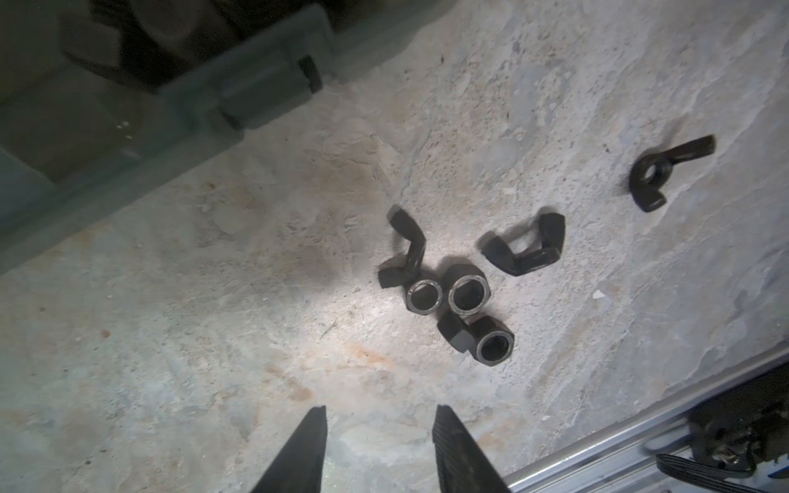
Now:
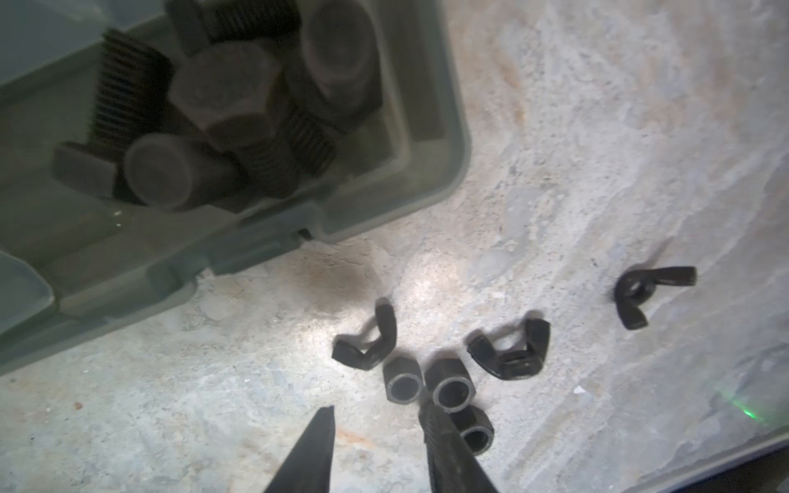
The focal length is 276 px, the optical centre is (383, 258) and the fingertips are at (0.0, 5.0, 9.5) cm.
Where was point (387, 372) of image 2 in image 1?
[405, 281]
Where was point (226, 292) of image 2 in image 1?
[238, 202]
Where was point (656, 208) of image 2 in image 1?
[669, 81]
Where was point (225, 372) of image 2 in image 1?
[243, 290]
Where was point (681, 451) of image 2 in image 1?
[708, 359]
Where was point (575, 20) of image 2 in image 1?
out of view
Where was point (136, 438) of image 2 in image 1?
[163, 367]
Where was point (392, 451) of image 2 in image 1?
[413, 370]
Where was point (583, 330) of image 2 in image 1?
[599, 226]
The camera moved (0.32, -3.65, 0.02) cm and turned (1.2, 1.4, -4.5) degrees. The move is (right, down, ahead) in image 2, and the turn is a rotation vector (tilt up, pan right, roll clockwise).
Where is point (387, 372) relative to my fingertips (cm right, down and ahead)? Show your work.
Same point in image 1: (405, 281)
Lens distortion: small
Corrected for the turn = (405, 281) rotated by (-1.2, -1.4, 4.5) degrees = (396, 288)
Parallax in y = 288 - 372 = -84 px
Pixels from centre = 288 - 258 = 30 px
Depth = (focal length * move down - pixels from centre * move ahead) / parallax = (276 * (-3.65) - 30 * 0.02) / (-84) = (-1007.4 - 0.6) / (-84) = -1008 / (-84) = 12.0 cm
Right of the camera ≈ 0.2 cm
Down from the camera ≈ 4.6 cm
From the fingertips = (right, down, depth) - fingertips = (0.2, 4.6, 12.0) - (0.0, 5.0, 9.5) = (0.2, -0.4, 2.5) cm
Between the fingers? no
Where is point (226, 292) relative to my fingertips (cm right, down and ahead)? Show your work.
Same point in image 1: (238, 202)
Lens distortion: small
Corrected for the turn = (238, 202) rotated by (-1.2, -1.4, 4.5) degrees = (235, 196)
Parallax in y = 196 - 292 = -96 px
Pixels from centre = 196 - 258 = -62 px
Depth = (focal length * move down - pixels from centre * move ahead) / parallax = (276 * (-3.65) - (-62) * 0.02) / (-96) = (-1007.4 - (-1.24)) / (-96) = -1006.16 / (-96) = 10.5 cm
Right of the camera = (x - centre x) * depth / focal length = (226 - 383) * 10.5 / 276 = -6.0 cm
Down from the camera = (y - centre y) * depth / focal length = (292 - 258) * 10.5 / 276 = 1.3 cm
From the fingertips = (right, down, depth) - fingertips = (-6.0, 1.3, 10.5) - (0.0, 5.0, 9.5) = (-6.0, -3.7, 1.0) cm
Between the fingers? no
